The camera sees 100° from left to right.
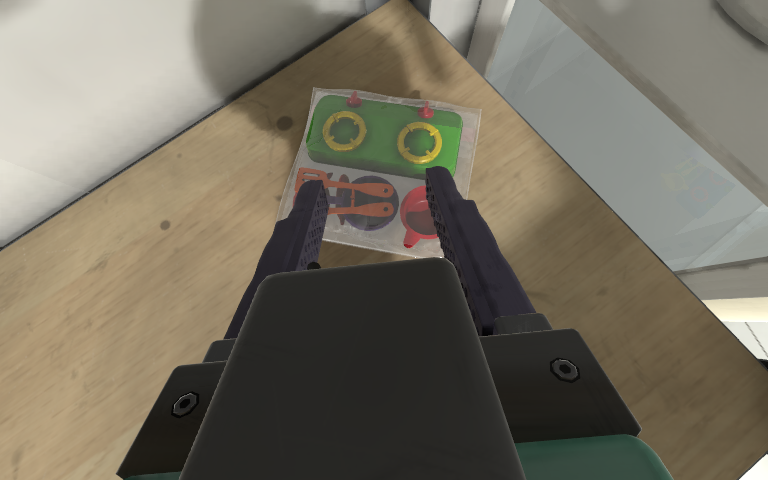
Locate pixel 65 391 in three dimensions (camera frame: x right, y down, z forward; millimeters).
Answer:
(-207, 98, 211)

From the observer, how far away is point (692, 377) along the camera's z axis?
0.638ft

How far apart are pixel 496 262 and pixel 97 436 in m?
0.266

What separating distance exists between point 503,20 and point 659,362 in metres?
0.340

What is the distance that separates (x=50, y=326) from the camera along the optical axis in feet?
0.727

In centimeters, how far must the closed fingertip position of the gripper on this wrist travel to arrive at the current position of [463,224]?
6.5

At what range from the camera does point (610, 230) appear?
0.710ft

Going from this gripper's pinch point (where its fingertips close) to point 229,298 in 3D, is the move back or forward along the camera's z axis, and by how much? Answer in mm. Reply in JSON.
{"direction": "forward", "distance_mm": 53}

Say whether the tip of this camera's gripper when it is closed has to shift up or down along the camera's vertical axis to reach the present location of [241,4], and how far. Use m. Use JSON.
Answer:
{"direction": "up", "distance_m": 0.125}

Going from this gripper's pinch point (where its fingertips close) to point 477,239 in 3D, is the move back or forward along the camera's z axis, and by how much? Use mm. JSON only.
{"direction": "back", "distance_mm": 60}

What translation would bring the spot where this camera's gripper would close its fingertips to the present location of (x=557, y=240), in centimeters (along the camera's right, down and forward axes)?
(12.0, 2.7, 5.0)

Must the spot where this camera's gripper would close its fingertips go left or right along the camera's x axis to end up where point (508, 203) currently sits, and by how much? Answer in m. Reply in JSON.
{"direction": "right", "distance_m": 0.090}

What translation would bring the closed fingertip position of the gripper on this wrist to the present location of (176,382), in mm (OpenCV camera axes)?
(-35, 54, -104)

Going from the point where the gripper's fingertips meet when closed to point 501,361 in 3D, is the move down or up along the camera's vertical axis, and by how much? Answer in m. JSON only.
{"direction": "down", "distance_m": 0.048}

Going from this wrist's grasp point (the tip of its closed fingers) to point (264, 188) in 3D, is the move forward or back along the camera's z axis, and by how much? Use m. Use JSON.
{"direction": "forward", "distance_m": 0.070}

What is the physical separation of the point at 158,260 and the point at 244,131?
112mm

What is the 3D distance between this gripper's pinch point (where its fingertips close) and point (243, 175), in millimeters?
125

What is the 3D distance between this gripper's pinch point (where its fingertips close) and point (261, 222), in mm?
105

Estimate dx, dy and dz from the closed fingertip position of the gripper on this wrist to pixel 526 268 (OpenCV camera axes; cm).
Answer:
(9.8, 4.5, 4.7)

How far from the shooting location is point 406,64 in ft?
0.831
